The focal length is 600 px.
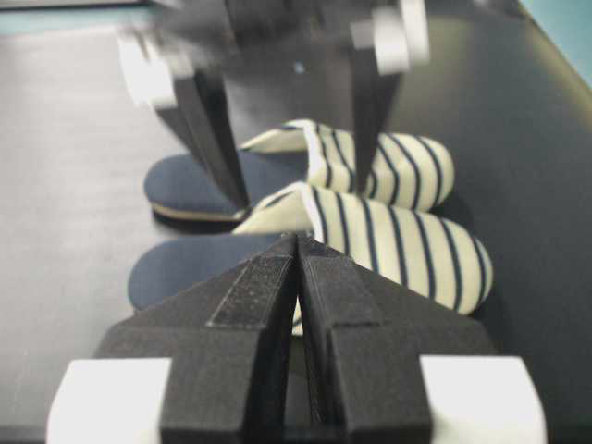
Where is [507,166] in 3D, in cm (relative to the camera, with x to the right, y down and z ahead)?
(18.1, -5.3, 50.5)

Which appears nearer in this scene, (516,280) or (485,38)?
(516,280)

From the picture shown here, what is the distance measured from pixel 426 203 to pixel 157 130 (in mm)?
262

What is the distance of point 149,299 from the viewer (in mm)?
384

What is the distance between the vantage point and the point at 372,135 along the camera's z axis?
25.3cm

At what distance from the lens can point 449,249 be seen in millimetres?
374

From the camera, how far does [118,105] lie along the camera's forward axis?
0.587 metres

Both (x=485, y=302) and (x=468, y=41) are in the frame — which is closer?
(x=485, y=302)

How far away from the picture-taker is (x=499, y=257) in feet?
1.411

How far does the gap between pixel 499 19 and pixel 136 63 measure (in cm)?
57.6

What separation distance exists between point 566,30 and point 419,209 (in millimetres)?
360

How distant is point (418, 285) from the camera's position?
1.161 feet

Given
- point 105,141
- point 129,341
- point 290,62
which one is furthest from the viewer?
point 105,141

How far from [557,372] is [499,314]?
51mm

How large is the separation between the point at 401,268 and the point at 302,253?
0.257 m

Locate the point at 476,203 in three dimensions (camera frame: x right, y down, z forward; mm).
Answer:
(145, -21, 473)

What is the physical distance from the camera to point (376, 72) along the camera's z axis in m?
0.233

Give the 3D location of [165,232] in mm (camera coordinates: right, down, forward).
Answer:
(-97, 2, 459)

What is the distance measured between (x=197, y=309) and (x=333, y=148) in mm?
363

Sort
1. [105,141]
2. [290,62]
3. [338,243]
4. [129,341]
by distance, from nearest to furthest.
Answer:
1. [129,341]
2. [290,62]
3. [338,243]
4. [105,141]

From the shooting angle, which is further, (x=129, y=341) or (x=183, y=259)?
(x=183, y=259)

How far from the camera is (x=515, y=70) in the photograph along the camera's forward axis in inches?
24.29

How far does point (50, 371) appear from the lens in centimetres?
37.1
